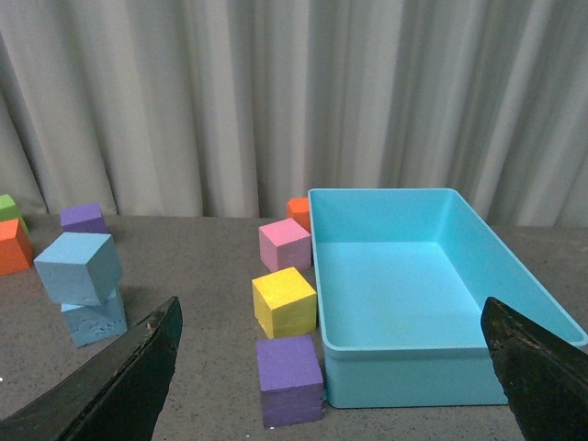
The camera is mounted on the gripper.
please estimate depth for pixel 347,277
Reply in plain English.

Along the camera's viewing axis, pixel 347,277 is 557 mm out.

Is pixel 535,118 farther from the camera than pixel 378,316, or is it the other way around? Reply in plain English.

Depth comparison of pixel 535,118 and pixel 378,316: the farther is pixel 535,118.

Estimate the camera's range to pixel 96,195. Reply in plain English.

In this image, the depth of pixel 96,195 is roughly 709 mm.

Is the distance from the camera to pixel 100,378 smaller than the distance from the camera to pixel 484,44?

yes

